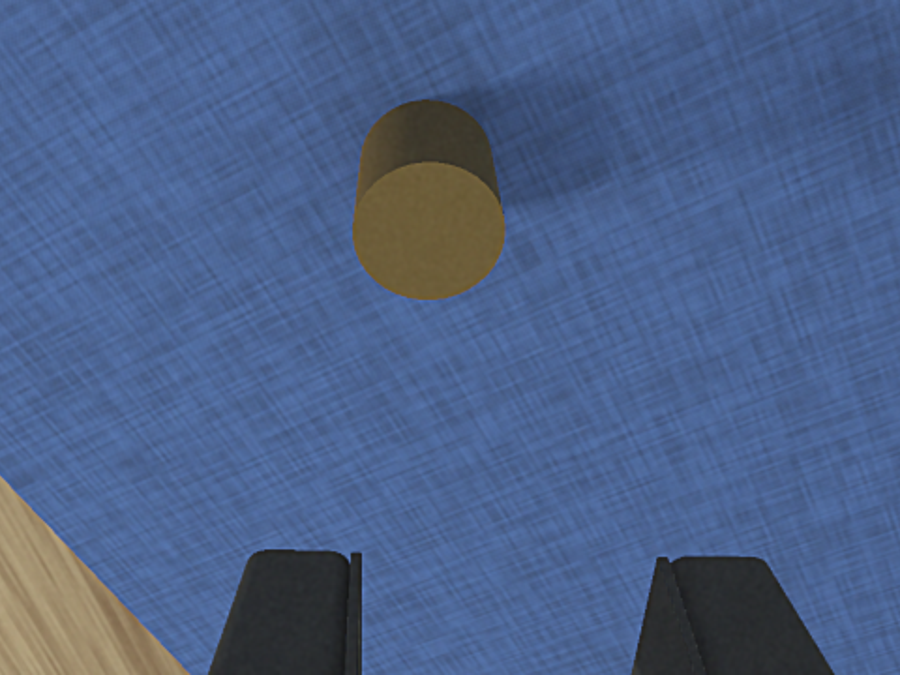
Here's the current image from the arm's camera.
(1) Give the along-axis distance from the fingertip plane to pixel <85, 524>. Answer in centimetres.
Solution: 11.1 cm
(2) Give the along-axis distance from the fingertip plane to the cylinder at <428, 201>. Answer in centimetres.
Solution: 7.9 cm
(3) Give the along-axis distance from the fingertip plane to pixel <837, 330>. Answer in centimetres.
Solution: 10.9 cm
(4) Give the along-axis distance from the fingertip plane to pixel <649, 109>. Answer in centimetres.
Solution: 10.9 cm
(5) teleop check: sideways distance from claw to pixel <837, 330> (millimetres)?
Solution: right: 83 mm
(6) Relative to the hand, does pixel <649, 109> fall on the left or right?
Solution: right
